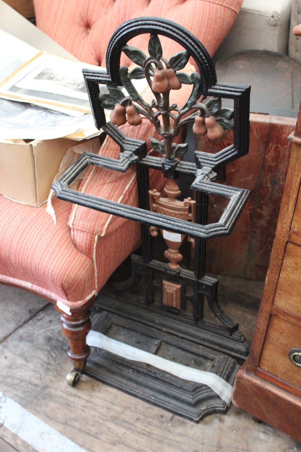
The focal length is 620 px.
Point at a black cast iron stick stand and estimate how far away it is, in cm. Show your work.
Position in the image: (169, 169)
Opposite edges: (150, 20), (199, 418)
Apparent size = sqrt((199 - 150)**2 + (418 - 20)**2) = 401 px
Physical size ~ 82.1 cm
Distance from the camera = focal length * physical size / apparent size = 620 * 82.1 / 401 = 126.9 cm
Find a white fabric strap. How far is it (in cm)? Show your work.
Position in the image: (162, 364)
Opposite edges: (88, 336), (231, 391)
Apparent size = sqrt((231 - 88)**2 + (391 - 336)**2) = 153 px
Physical size ~ 37.6 cm
Distance from the camera = focal length * physical size / apparent size = 620 * 37.6 / 153 = 152.4 cm
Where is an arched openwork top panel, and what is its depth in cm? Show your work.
Position in the image: (164, 31)
Opposite edges: (111, 37), (209, 56)
Apparent size = sqrt((209 - 111)**2 + (56 - 37)**2) = 100 px
Physical size ~ 18.3 cm
Distance from the camera = focal length * physical size / apparent size = 620 * 18.3 / 100 = 113.5 cm
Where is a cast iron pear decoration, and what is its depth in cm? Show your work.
Position in the image: (160, 103)
Opposite edges: (120, 69), (223, 137)
Apparent size = sqrt((223 - 120)**2 + (137 - 69)**2) = 123 px
Physical size ~ 23.9 cm
Distance from the camera = focal length * physical size / apparent size = 620 * 23.9 / 123 = 120.5 cm
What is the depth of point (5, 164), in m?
1.388
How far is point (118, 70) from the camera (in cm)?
120.6
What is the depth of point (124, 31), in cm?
114.4
